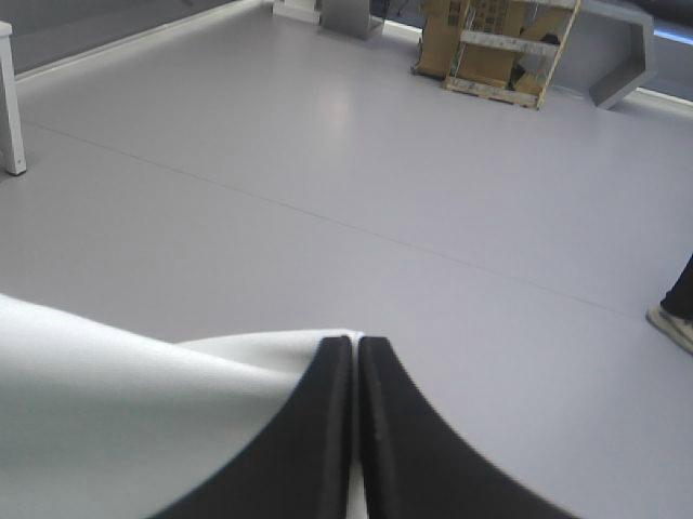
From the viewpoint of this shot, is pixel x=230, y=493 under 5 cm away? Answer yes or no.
No.

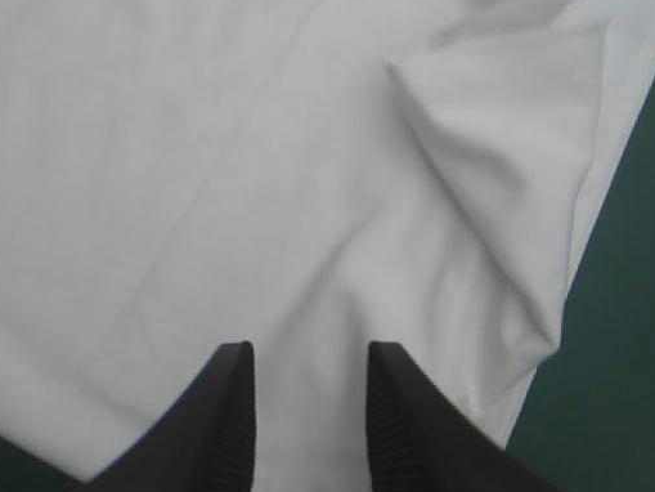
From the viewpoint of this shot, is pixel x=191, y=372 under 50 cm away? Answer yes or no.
Yes.

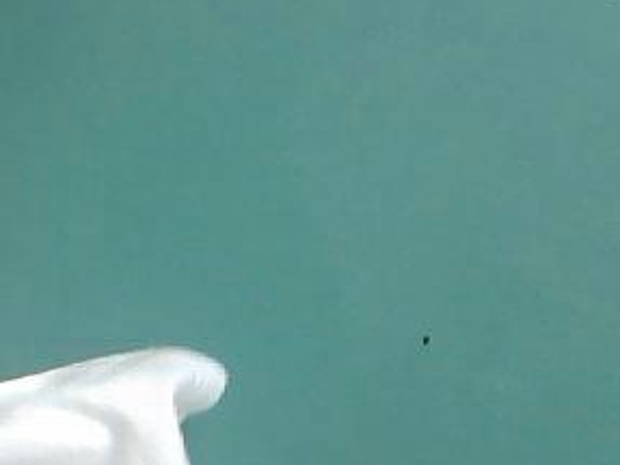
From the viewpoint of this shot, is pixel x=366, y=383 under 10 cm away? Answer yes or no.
No.

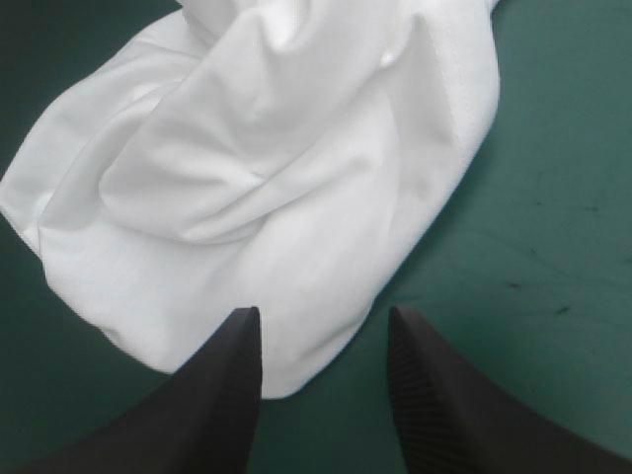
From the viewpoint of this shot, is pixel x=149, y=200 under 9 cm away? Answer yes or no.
No.

